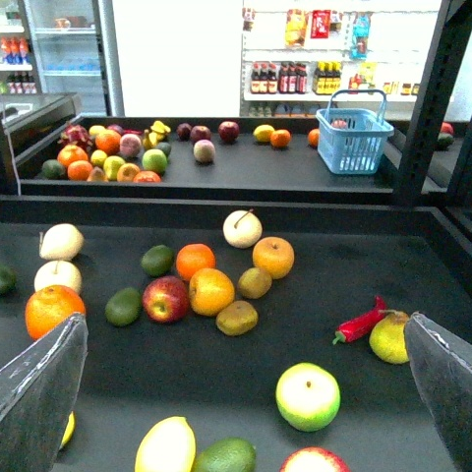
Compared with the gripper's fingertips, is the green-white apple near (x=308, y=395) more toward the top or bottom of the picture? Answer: bottom
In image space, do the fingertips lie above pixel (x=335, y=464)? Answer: yes
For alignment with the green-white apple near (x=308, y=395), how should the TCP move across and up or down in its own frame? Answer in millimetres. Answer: right: 116 millimetres, then down: 351 millimetres
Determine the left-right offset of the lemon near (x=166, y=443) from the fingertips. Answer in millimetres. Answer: left: 59 millimetres
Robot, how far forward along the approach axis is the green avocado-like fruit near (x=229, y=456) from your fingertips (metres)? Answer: 0.185 metres
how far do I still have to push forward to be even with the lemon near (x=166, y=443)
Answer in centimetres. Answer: 19.3 centimetres
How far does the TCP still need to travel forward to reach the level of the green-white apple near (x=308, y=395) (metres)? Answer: 0.256 metres
